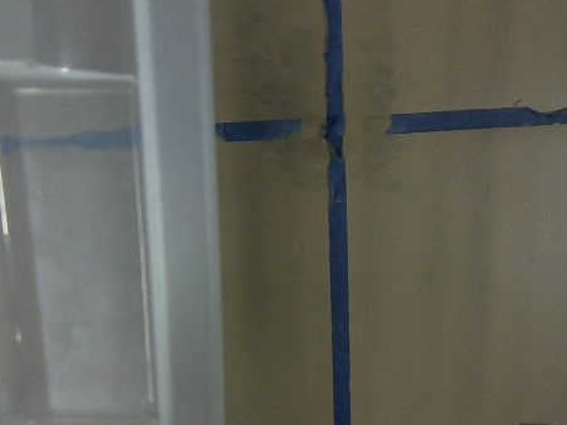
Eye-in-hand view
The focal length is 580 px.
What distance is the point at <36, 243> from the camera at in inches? Roughly 12.3 inches.
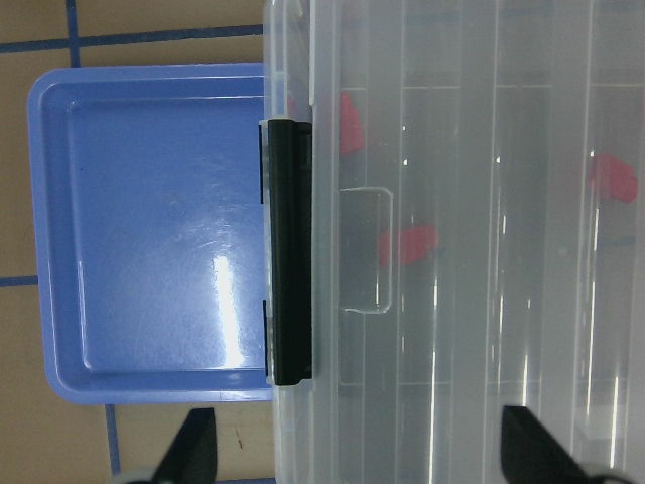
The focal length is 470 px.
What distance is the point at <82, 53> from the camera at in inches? Roughly 18.7 inches.
